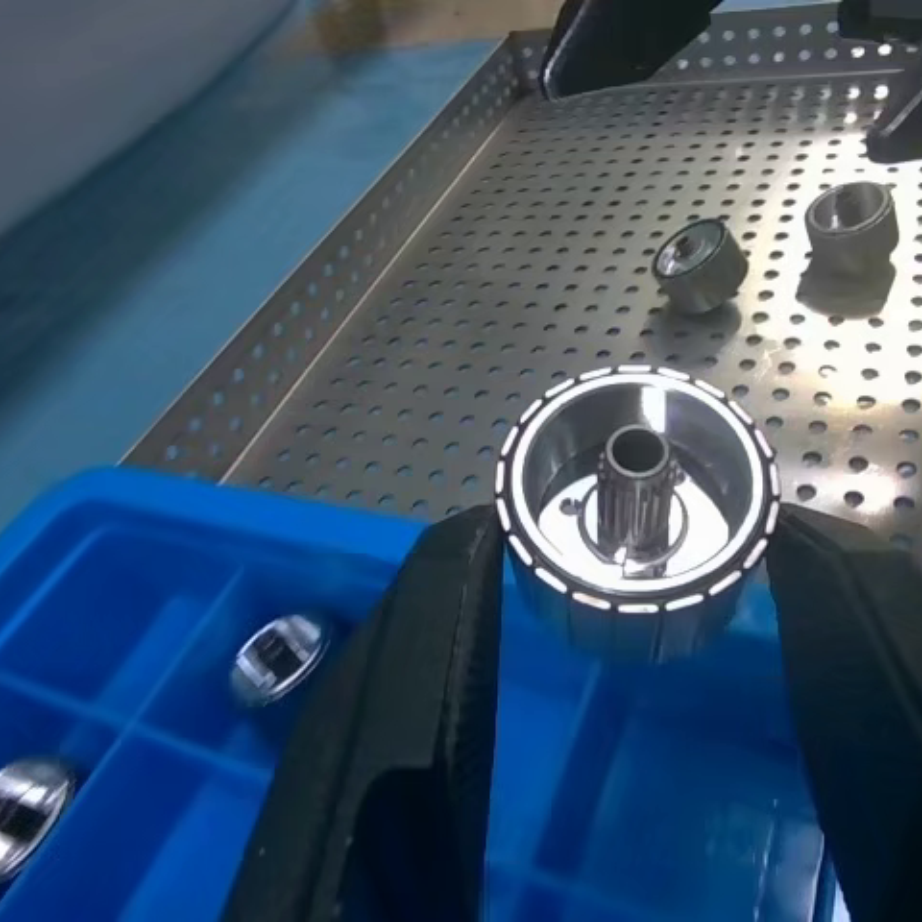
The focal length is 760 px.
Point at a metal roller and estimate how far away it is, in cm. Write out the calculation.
Pixel: (634, 475)
Endpoints: (565, 636), (694, 378)
Size in pixels = √((694 - 565)² + (636 - 378)²) = 288 px
Physical size ≈ 3.9 cm
Depth = focal length × physical size / size in pixels = 760 × 3.9 / 288 = 10.3 cm
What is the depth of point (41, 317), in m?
0.441
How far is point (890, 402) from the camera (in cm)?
26.9
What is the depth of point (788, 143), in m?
0.405
